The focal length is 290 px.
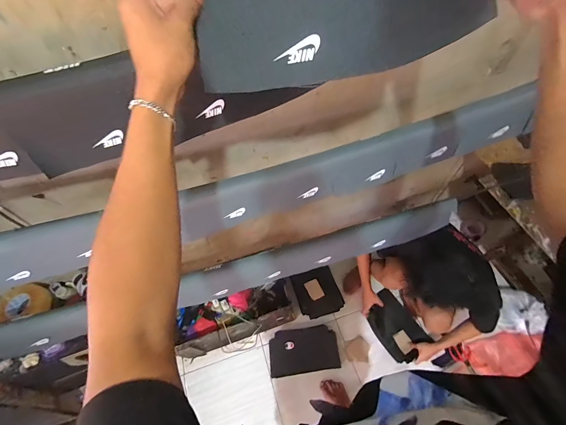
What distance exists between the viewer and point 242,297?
1.355 metres

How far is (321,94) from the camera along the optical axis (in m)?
0.751

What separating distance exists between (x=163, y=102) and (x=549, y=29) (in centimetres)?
42.9

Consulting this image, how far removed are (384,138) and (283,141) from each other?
11.12 inches

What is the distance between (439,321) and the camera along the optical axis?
3.308 feet

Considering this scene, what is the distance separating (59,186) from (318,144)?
0.708 meters

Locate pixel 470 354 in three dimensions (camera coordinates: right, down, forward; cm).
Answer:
(83.4, 63.1, 125.1)

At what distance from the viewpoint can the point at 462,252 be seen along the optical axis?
0.993 metres

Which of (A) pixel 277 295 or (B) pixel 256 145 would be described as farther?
(A) pixel 277 295

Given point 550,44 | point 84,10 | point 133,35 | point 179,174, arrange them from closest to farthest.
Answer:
point 133,35, point 550,44, point 84,10, point 179,174

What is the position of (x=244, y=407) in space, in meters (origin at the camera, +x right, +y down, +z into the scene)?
(-0.165, 0.835, 1.225)

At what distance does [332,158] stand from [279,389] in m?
1.046

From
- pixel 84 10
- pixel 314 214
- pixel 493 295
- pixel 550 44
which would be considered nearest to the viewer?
pixel 550 44

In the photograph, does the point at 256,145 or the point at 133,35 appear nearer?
the point at 133,35

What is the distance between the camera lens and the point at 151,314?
257 mm

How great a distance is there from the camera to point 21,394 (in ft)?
3.365

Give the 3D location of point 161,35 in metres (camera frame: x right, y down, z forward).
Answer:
(-0.121, -0.177, 0.288)

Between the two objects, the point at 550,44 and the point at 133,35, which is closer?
the point at 133,35

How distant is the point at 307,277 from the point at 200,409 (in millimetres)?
710

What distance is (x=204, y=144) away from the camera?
2.645 ft

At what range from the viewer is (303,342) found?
1331mm

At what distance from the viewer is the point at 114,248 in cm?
25.6

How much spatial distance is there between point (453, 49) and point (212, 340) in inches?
51.15
